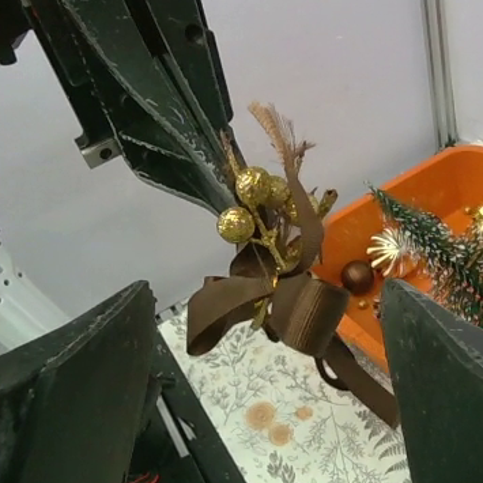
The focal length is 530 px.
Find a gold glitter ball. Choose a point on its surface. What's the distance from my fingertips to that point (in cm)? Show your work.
Where the fingertips would meet: pixel (264, 295), depth ≈ 14.9 cm
Gold glitter ball: pixel (236, 226), depth ≈ 19.3 cm
Ahead = object depth - fingertip depth = 19.3 - 14.9 = 4.4 cm
Right of the fingertips ≈ -1.1 cm
Down from the fingertips ≈ -1.9 cm
Straight-line distance = sqrt(ahead^2 + right^2 + down^2) = sqrt(4.4^2 + (-1.1)^2 + (-1.9)^2) = 4.9 cm
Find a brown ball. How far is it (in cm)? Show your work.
Pixel: (357, 275)
Opposite edges: (346, 265), (370, 289)
Apparent size = sqrt((370 - 346)^2 + (289 - 265)^2) = 34 px
Actual size ≈ 4.8 cm
Distance = focal length * actual size / apparent size = 530 * 4.8 / 34 = 74.8 cm
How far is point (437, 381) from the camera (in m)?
0.098
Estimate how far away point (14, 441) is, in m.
0.069
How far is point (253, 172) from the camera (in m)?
0.191
